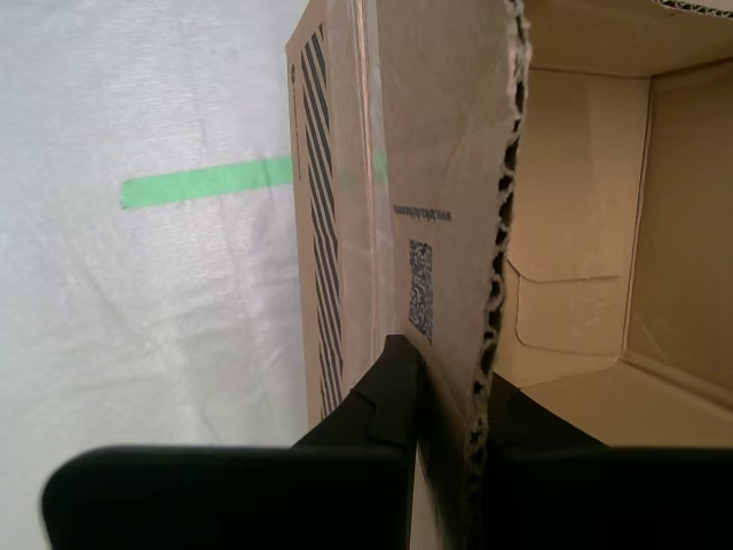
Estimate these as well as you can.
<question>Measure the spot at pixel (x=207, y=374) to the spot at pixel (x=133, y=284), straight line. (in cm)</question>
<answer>about 7 centimetres</answer>
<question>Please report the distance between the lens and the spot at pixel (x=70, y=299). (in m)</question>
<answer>about 0.25 metres</answer>
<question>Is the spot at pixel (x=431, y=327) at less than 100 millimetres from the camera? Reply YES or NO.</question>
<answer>YES</answer>
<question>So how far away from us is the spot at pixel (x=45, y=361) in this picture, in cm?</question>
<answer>about 25 centimetres</answer>
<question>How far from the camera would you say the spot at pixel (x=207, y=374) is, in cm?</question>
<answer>about 28 centimetres</answer>
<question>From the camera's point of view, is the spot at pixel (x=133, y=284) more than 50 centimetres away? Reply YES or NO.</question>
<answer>NO</answer>
